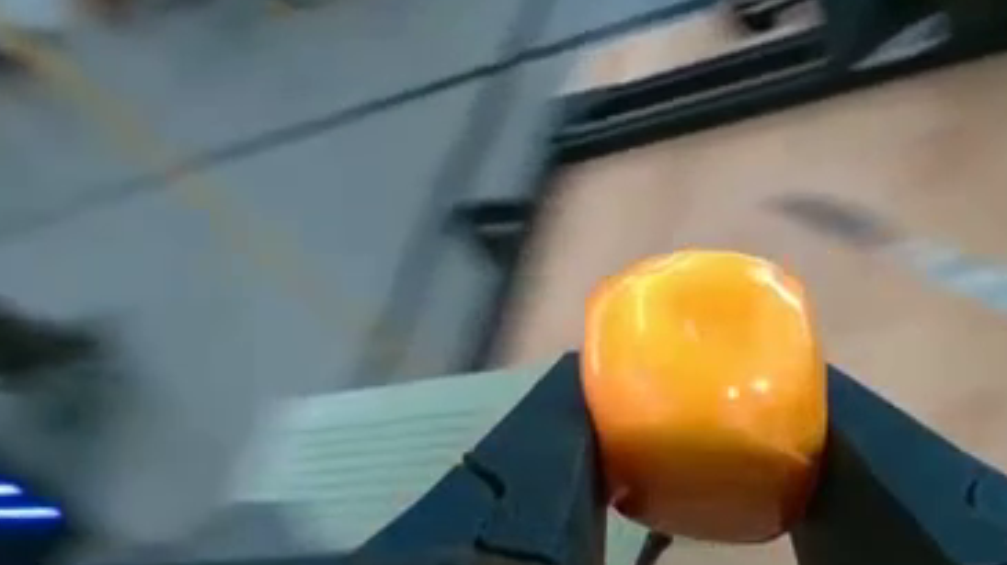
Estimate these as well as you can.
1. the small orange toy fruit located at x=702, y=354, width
roughly 2.3 centimeters
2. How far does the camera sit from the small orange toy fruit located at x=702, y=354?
Maybe 8.7 centimeters.
